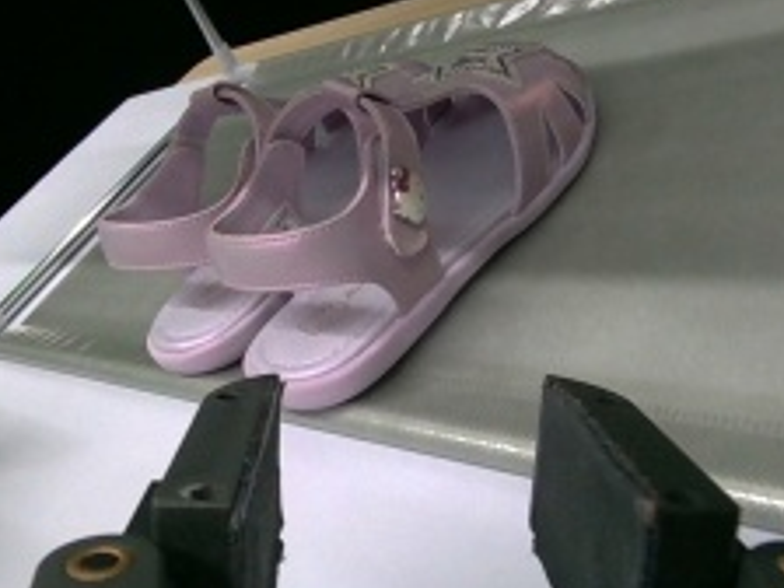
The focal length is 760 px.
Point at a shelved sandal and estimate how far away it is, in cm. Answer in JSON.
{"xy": [369, 243], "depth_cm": 21.0}
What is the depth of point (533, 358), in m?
0.219
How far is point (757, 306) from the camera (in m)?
0.193
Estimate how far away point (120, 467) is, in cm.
29.0
